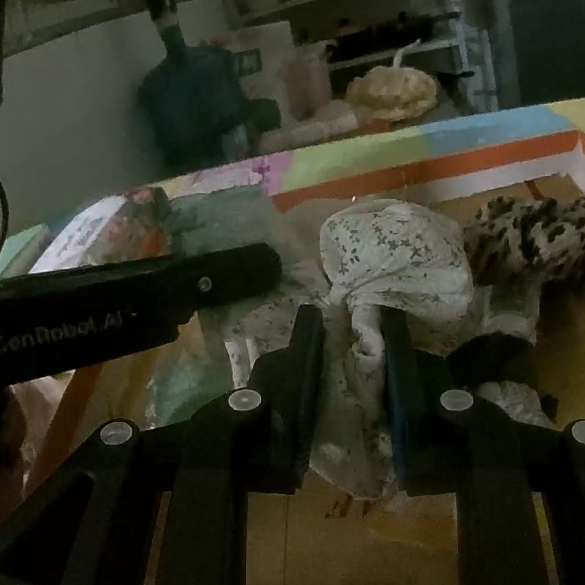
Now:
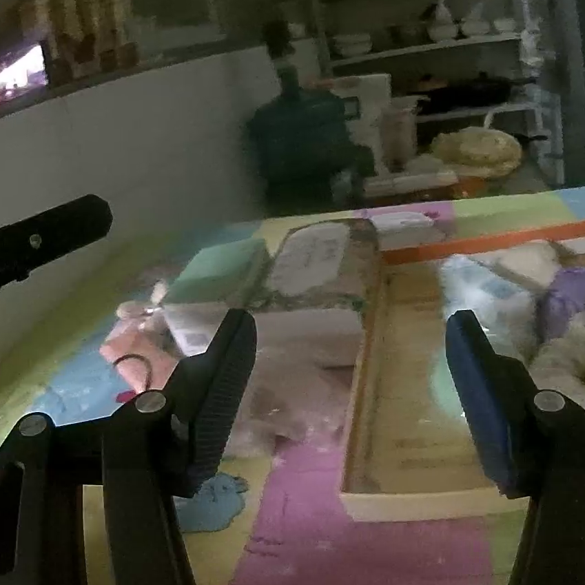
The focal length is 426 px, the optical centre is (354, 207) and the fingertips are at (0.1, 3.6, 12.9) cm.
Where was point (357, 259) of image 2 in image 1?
[108, 241]
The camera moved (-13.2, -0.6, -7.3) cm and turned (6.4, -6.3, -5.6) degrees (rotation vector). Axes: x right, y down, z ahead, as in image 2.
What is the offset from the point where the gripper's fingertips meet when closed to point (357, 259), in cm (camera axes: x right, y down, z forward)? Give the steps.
Same point in image 1: (108, 241)
Lens distortion: too large to triangulate
Estimated depth: about 32.1 cm
Right of the camera = (x - centre x) * depth / focal length = (357 - 354) * 32.1 / 426 = 0.2 cm
Down from the camera = (y - centre y) * depth / focal length = (259 - 207) * 32.1 / 426 = 3.9 cm
From the fingertips = (right, down, depth) - fingertips = (0.2, 3.9, 32.1) - (0.1, 3.6, 12.9) = (0.1, 0.3, 19.2) cm
Would the fingertips close on that exact spot? no
